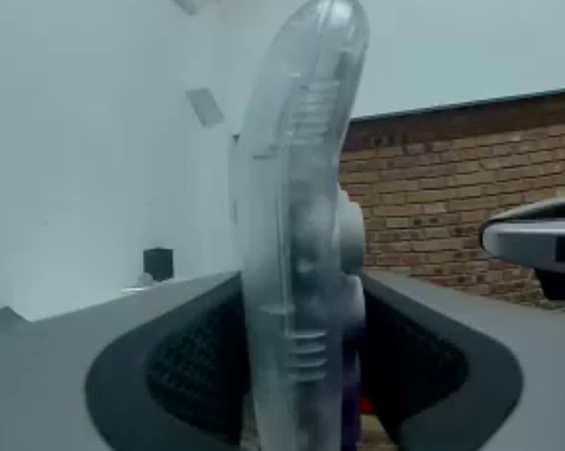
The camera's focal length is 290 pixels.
How far away from the viewer does point x=81, y=79 sit?
1) 0.97 m 2) 1.65 m 3) 0.33 m 4) 0.57 m
1
How far away from the viewer does point x=212, y=118 sit?
1) 2.77 m 2) 1.65 m
2
How far away from the viewer does point x=128, y=134 sit?
1) 1.22 m 2) 0.78 m
1
How far away from the viewer does point x=381, y=150 sit?
1) 5.67 m 2) 1.57 m 3) 3.70 m 4) 2.41 m
2
How far away from the viewer does point x=497, y=100 sit?
1) 2.55 m 2) 1.19 m 3) 5.45 m
2
How far away from the viewer does point x=505, y=100 sit?
1) 1.20 m 2) 0.76 m 3) 1.90 m 4) 0.48 m
1
the camera and point x=477, y=226 less than 2.4 m apart?
1) No 2) Yes
2
In the actual world, point x=497, y=100 is how far from point x=128, y=134?
1) 0.49 m 2) 0.94 m 3) 3.50 m 4) 1.81 m
4
